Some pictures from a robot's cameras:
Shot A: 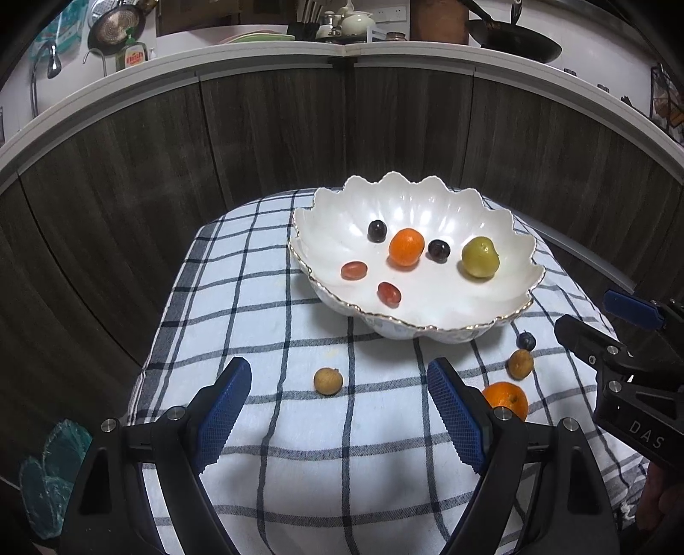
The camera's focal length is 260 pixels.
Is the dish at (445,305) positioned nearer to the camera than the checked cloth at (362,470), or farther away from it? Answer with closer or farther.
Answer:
Farther
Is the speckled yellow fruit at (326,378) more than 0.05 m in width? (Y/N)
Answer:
N
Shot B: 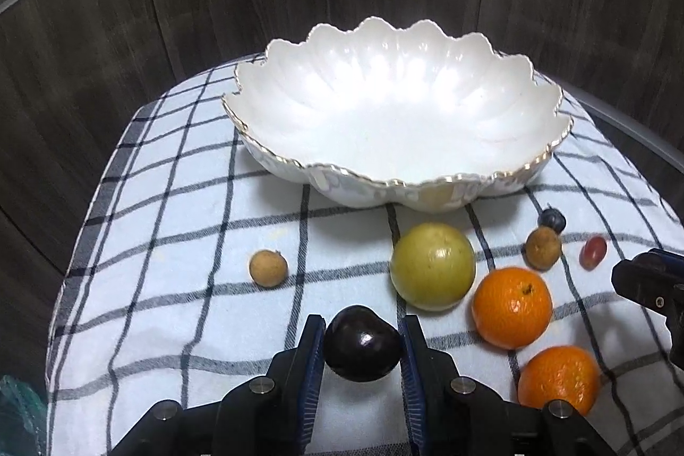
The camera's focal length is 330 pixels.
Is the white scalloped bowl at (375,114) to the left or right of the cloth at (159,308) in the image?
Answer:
Right
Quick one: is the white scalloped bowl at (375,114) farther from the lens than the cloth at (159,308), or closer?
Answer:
Farther
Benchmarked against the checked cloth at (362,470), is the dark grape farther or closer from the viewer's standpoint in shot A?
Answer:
Farther
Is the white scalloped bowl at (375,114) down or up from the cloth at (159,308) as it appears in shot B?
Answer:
Up
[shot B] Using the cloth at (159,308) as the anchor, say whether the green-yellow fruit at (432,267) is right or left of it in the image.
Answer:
Right
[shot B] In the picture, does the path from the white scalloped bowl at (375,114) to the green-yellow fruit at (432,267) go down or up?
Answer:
Down
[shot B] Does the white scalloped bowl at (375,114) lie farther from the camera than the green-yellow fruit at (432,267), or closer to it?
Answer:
Farther
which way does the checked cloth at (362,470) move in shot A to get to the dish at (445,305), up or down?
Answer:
Up
